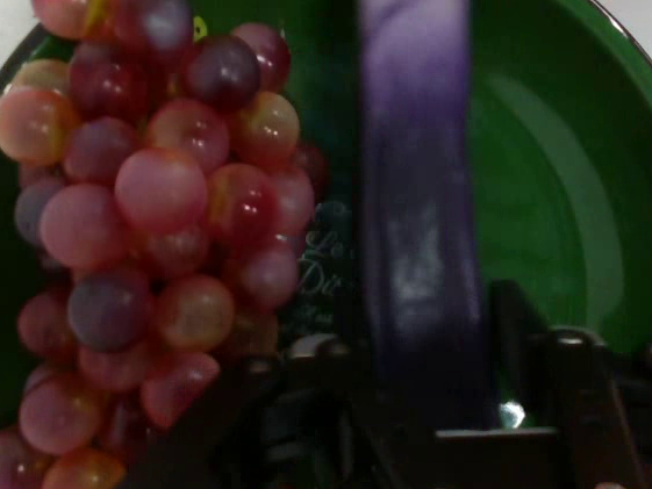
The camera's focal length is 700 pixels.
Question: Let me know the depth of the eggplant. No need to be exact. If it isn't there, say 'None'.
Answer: about 17 cm

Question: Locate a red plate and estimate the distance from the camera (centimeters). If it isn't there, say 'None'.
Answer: None

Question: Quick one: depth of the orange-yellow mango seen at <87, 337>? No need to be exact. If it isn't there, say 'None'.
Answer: None

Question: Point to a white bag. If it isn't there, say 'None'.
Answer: None

